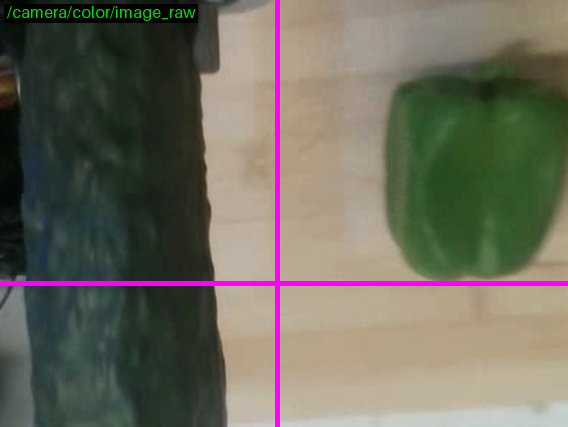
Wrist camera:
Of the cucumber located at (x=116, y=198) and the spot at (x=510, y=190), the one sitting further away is the spot at (x=510, y=190).
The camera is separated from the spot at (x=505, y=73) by 342 mm.
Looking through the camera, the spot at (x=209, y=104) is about 389 mm away.
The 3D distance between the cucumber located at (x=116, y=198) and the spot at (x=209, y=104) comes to 254 mm.
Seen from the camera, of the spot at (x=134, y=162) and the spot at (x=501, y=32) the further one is the spot at (x=501, y=32).
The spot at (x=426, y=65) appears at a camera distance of 377 mm.
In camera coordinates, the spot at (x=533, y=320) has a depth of 404 mm.
